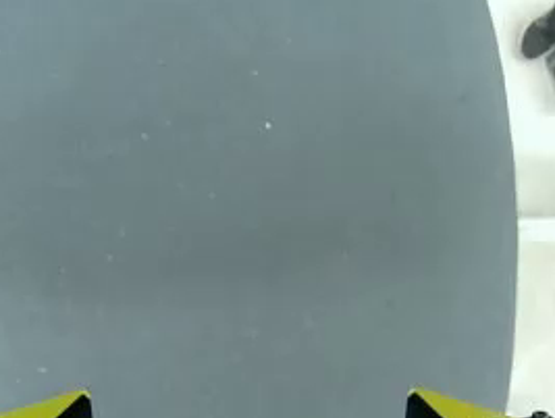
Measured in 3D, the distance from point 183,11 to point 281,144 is 0.141 metres.
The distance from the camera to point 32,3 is 0.328 metres.
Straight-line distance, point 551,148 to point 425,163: 1.187 metres.
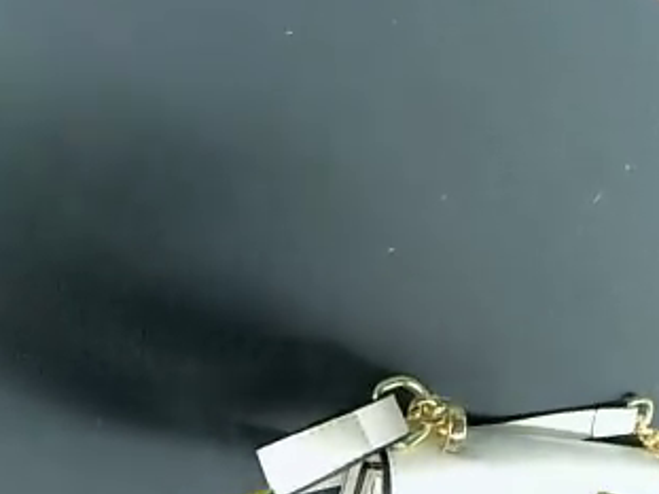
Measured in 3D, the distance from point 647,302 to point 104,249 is 0.272 metres.
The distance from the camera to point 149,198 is 0.170 metres.
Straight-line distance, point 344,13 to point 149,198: 0.117 metres.
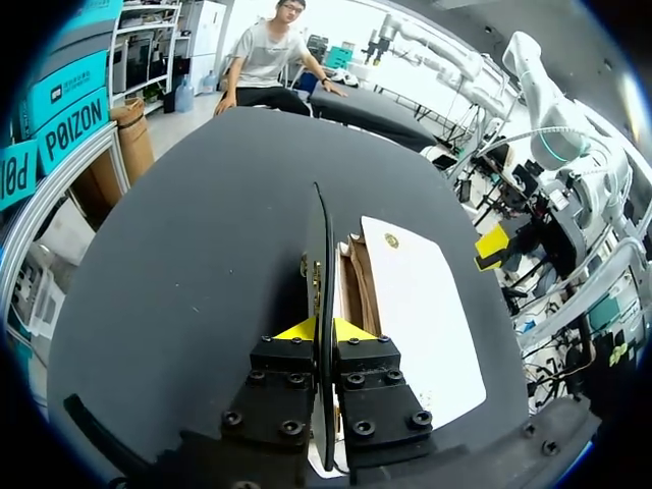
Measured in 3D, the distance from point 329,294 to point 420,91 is 5.072 metres.
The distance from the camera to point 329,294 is 0.102 metres.
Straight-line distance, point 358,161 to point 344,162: 0.040 metres.
